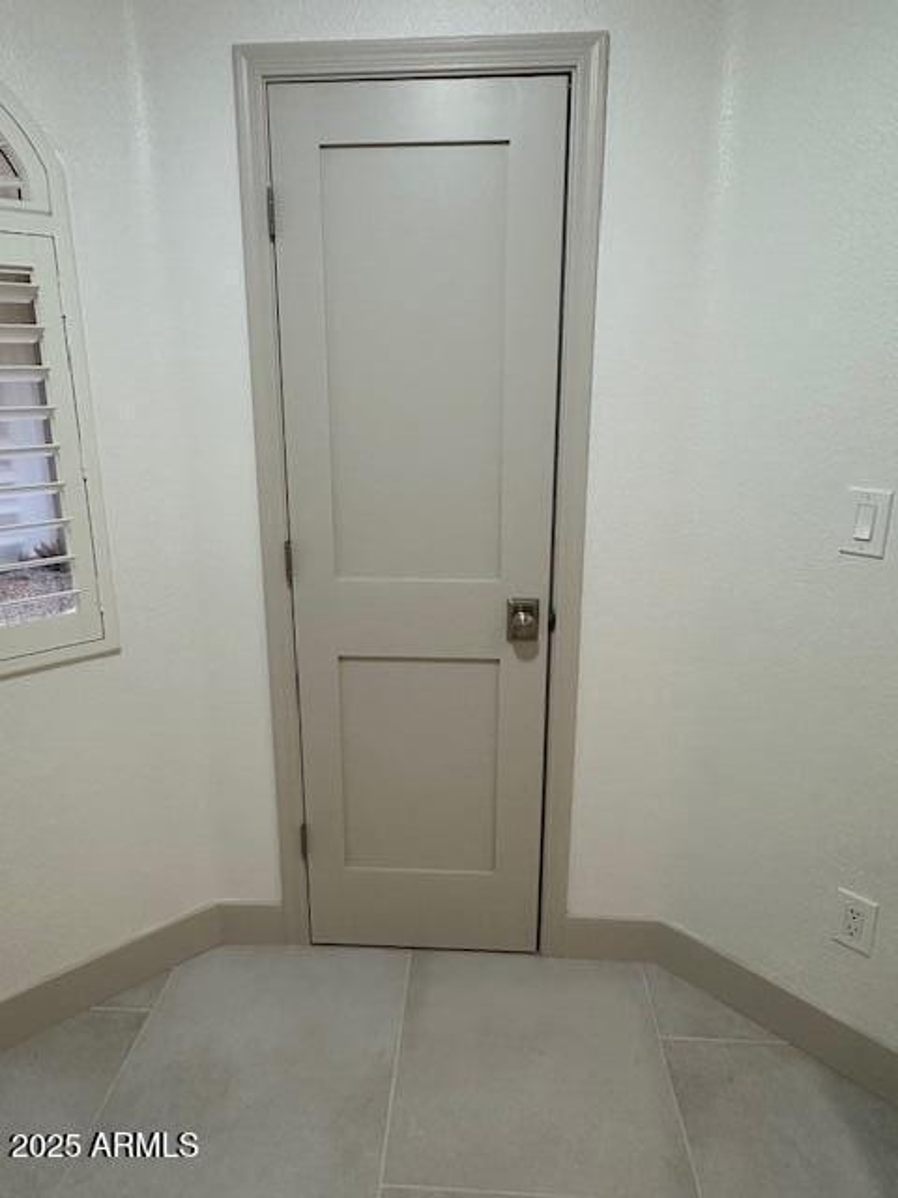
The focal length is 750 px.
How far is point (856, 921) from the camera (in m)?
1.627
